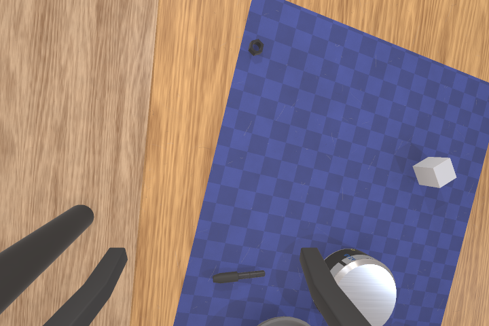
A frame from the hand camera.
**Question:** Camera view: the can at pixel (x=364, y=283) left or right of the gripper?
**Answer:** My answer: right.

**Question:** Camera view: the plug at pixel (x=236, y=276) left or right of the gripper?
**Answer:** My answer: right.

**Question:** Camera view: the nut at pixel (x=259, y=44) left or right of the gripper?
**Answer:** My answer: right.

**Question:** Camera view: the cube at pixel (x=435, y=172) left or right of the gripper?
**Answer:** My answer: right.

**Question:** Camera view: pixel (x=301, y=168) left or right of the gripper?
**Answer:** My answer: right.

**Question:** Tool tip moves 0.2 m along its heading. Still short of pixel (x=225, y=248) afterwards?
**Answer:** No

